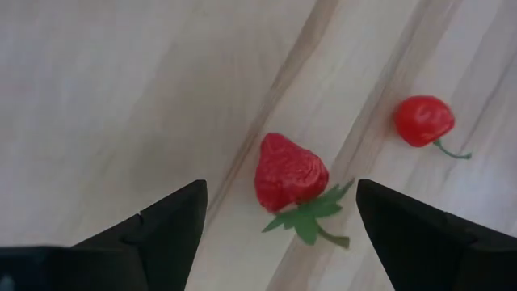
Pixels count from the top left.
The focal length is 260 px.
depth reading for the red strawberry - 10 cm.
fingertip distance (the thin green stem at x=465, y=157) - 12 cm.
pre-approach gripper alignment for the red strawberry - 0 cm to the right, then 1 cm up.
